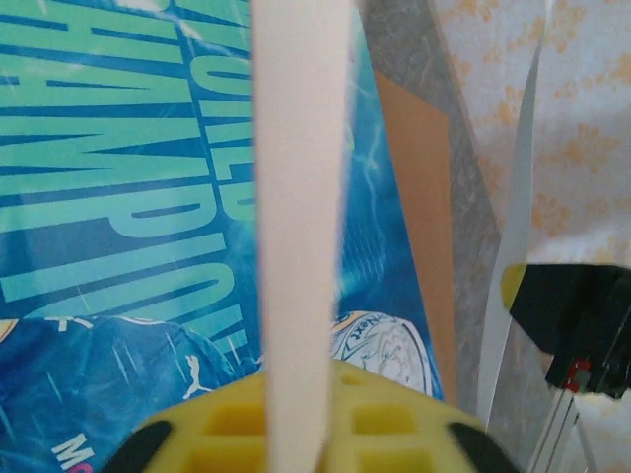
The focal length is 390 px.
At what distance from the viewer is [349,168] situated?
30.7 cm

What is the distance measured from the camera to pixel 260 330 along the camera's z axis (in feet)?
0.771

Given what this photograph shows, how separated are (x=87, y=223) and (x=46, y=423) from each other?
0.088m

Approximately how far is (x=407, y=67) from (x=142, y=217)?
0.309 meters

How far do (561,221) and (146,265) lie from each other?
1.639 ft

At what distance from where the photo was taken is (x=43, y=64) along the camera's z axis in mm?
178

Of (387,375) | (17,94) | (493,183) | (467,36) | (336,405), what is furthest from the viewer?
(493,183)

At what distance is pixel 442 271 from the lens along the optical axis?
0.379 meters

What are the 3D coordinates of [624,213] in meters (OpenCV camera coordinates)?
(0.361, -0.028, 0.442)

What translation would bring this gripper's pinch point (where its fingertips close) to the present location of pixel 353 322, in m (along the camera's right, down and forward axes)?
(0.031, 0.029, 0.196)

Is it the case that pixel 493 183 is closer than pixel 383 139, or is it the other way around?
pixel 383 139

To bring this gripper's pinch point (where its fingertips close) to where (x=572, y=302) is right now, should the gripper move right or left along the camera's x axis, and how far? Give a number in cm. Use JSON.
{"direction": "right", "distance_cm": 14.9}

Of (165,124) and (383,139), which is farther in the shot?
(383,139)

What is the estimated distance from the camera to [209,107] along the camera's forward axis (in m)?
0.231

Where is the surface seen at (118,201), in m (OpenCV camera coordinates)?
(-0.095, -0.018, 0.192)

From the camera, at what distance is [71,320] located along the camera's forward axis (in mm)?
172

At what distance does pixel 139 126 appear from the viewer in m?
0.202

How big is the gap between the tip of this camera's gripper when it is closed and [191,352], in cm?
13.2

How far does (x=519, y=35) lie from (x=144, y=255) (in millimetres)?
476

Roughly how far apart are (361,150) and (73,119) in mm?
206

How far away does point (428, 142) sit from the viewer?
1.285ft

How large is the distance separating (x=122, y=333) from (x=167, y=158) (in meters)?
0.094

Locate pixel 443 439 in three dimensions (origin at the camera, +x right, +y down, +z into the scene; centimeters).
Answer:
(2.0, 3.0, 5.8)

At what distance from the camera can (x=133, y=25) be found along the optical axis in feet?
0.678

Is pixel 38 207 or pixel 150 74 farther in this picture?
pixel 150 74

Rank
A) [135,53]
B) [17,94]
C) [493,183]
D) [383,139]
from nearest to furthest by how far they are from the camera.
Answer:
[17,94] < [135,53] < [383,139] < [493,183]

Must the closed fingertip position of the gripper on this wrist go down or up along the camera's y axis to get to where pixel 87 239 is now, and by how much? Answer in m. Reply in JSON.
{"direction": "up", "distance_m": 0.034}
